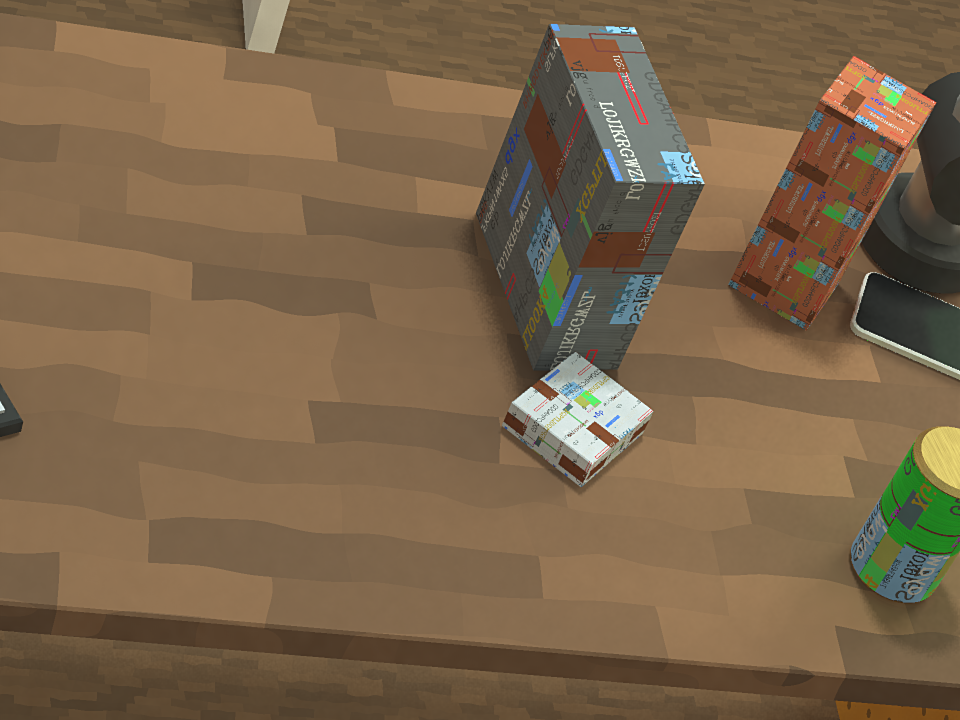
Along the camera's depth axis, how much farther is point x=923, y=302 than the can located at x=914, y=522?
0.9 ft
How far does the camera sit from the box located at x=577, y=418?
5.9 ft
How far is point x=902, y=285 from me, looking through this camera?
6.7 ft
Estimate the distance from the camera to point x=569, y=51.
6.0 ft
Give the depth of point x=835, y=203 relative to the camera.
6.2 ft
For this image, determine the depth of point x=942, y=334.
6.6 ft
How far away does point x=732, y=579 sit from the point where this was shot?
5.8 ft
